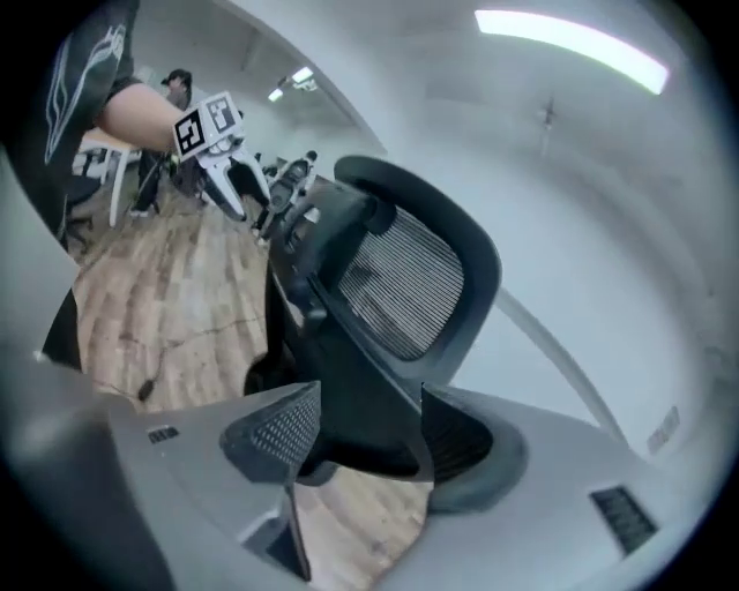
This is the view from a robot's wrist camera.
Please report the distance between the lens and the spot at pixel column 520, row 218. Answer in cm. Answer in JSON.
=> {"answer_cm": 127.6}
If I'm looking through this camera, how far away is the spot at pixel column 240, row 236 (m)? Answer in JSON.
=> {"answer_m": 1.963}
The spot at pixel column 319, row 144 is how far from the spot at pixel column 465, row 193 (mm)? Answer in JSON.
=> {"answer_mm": 3497}
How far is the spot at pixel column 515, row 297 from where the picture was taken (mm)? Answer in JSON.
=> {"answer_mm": 1305}
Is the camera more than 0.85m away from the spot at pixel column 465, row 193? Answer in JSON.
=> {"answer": true}
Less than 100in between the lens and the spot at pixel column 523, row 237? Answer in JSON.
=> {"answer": true}
